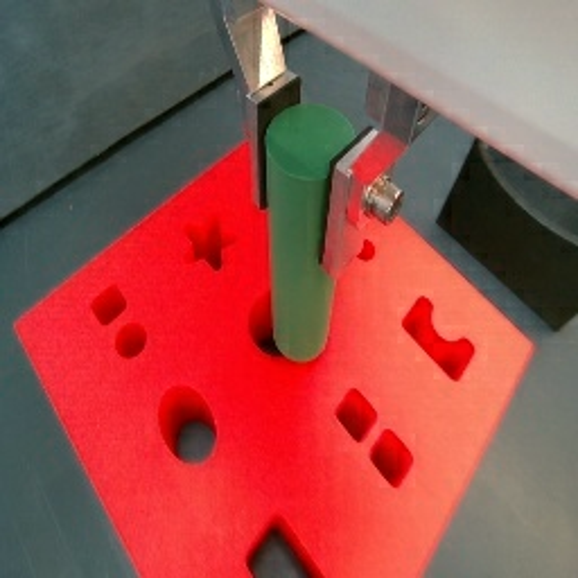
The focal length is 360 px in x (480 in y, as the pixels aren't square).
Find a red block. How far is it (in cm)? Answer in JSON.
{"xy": [362, 457], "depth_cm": 18.8}
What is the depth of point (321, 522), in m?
0.174
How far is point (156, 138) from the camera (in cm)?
34.8
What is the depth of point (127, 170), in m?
0.329
